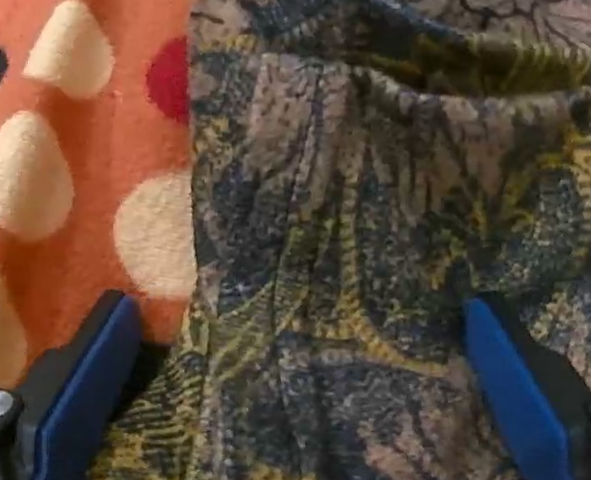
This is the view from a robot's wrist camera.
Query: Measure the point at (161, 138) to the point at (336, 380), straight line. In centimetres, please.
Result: 7.1cm
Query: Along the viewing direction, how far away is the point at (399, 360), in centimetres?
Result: 9.7cm
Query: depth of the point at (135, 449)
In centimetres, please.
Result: 8.7cm
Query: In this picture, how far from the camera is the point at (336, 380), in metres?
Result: 0.093m
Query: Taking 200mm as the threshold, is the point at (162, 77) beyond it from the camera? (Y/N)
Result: N
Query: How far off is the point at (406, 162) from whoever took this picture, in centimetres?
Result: 10.8cm
